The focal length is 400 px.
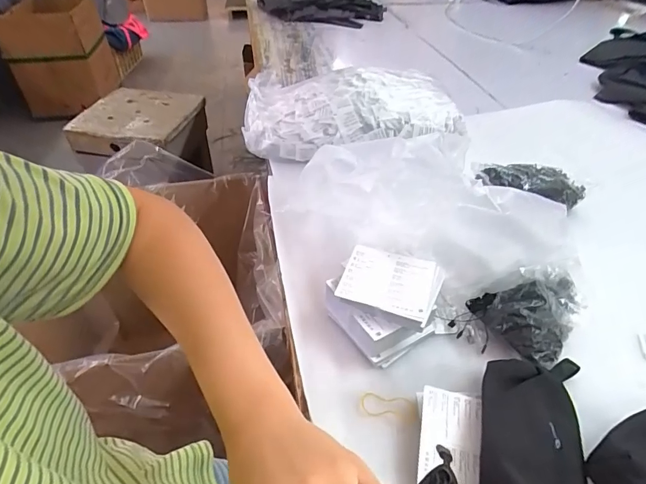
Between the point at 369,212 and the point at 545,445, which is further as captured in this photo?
the point at 369,212

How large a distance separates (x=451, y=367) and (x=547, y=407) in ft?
0.342

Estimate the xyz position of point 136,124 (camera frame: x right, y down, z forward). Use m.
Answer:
(-0.714, -0.447, 1.543)

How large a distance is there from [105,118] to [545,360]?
1.658m

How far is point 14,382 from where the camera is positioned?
239 millimetres

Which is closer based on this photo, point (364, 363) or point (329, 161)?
point (364, 363)

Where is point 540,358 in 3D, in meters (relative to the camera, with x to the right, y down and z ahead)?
(0.239, 0.129, 0.445)

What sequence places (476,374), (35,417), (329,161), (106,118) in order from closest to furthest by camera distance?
1. (35,417)
2. (476,374)
3. (329,161)
4. (106,118)

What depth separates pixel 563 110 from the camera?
94.1cm

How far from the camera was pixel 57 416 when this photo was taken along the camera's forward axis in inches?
10.86

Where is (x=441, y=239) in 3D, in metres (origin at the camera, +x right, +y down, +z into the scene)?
(0.141, -0.003, 0.481)

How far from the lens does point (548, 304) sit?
1.486ft

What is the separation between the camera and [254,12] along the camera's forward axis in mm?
1831

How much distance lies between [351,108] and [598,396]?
57.6 cm

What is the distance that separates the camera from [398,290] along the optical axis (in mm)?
459

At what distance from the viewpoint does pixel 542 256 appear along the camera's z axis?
0.497m

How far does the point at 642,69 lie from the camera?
42.27 inches

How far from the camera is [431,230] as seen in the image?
48.1 centimetres

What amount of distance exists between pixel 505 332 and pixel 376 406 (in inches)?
6.78

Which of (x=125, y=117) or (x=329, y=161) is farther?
(x=125, y=117)

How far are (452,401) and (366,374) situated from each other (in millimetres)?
95

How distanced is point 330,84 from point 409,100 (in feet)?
0.567

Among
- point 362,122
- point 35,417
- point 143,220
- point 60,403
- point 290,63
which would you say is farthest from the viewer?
point 290,63
